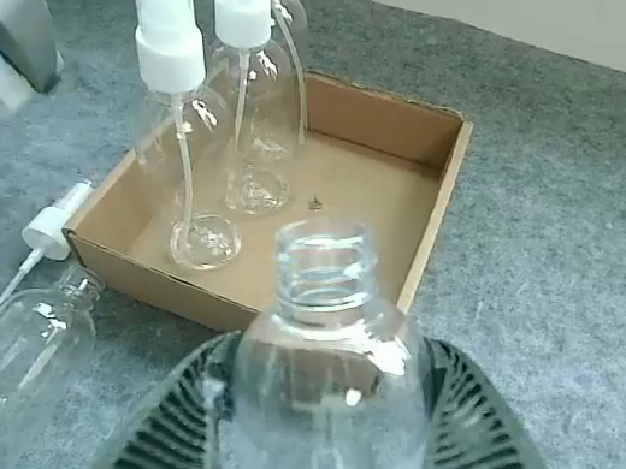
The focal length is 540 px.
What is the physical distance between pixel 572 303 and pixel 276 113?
0.589ft

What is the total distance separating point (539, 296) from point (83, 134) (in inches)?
10.95

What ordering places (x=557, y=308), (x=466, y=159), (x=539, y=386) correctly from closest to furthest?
(x=539, y=386) < (x=557, y=308) < (x=466, y=159)

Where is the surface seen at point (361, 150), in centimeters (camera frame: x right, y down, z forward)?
(3.0, -5.2, 33.4)

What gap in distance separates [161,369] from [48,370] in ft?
0.16

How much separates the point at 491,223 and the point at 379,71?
0.486 feet

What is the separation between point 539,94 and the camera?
1.239 ft

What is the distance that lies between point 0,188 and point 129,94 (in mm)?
99

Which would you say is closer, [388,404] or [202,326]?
[388,404]

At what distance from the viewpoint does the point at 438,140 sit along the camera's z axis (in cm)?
31.0

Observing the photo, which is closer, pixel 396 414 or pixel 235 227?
pixel 396 414

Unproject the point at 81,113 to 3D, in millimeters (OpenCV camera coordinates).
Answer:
(-142, -75, 349)

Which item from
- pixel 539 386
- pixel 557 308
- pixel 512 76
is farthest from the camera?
pixel 512 76

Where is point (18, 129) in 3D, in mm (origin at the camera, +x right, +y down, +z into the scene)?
(-175, -63, 339)

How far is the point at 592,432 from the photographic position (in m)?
0.23

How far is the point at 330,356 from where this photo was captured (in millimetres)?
97

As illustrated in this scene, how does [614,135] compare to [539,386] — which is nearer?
[539,386]

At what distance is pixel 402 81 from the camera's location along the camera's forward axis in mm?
382

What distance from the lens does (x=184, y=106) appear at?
210mm

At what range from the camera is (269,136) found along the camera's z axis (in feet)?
0.96

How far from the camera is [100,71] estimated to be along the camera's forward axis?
37.6 cm

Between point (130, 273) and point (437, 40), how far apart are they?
295 mm

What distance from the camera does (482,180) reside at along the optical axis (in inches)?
12.76
